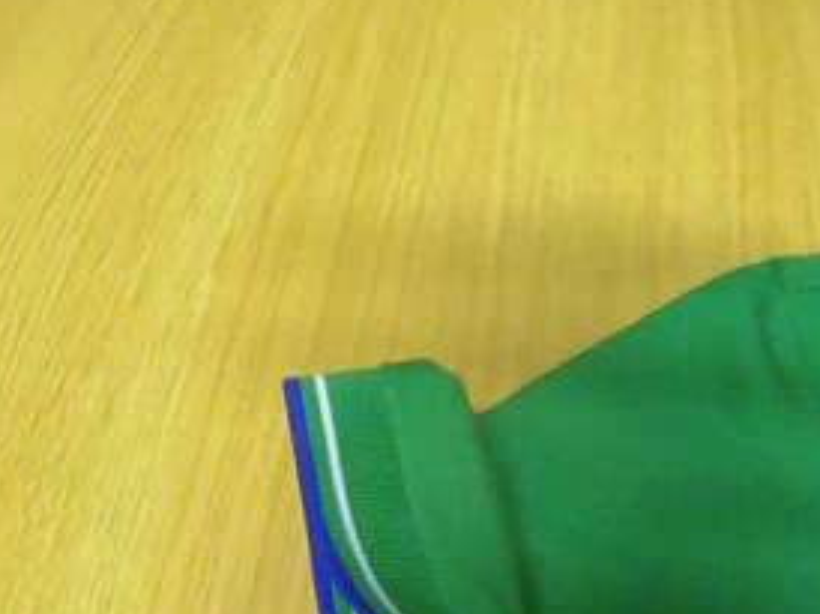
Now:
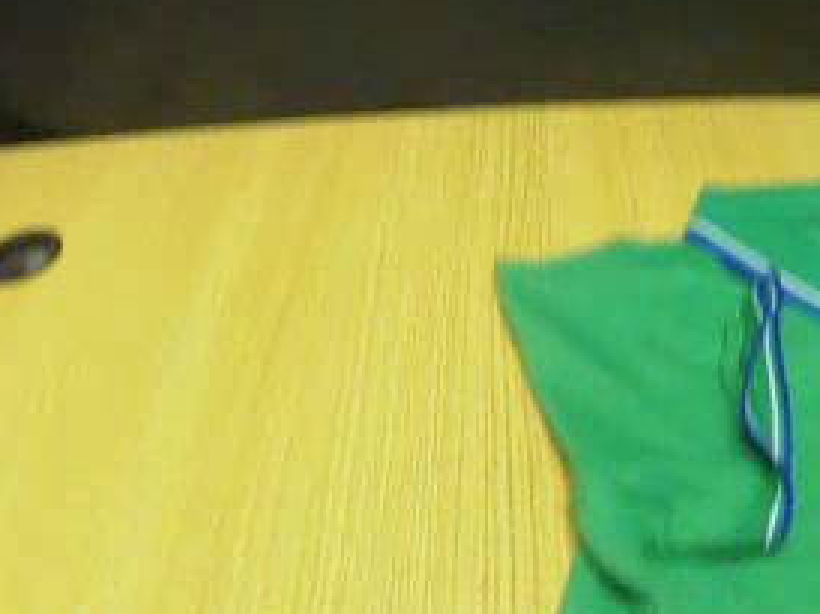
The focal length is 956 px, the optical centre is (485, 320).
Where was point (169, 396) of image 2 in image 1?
[120, 509]
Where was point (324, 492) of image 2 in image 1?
out of view
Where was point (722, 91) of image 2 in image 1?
out of view
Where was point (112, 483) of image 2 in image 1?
out of view
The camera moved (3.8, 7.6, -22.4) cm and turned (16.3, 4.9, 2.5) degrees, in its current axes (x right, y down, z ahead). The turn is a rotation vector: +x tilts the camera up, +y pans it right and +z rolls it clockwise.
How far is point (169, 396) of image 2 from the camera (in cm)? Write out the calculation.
Same point in image 1: (120, 509)
Lens distortion: too large to triangulate
Depth ≈ 41.2 cm
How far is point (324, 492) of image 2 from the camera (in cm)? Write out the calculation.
Same point in image 1: out of view, so can't triangulate
Depth ≈ 35.7 cm
